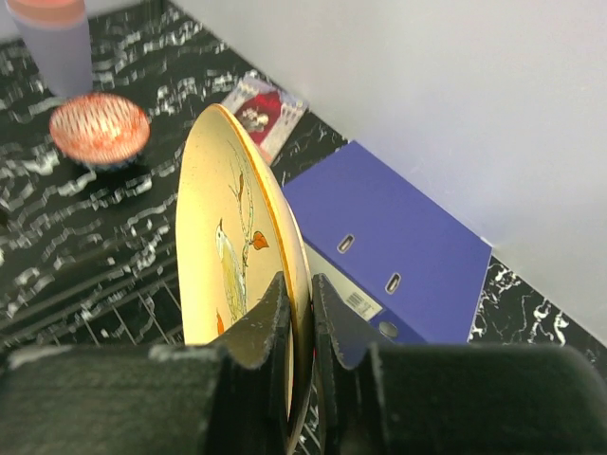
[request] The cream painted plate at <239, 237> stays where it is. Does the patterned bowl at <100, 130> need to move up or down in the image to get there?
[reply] down
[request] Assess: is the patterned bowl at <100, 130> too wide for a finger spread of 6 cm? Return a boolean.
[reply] True
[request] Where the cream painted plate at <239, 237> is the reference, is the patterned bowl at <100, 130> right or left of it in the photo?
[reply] left
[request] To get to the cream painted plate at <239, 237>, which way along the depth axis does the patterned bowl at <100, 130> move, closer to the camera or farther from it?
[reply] closer
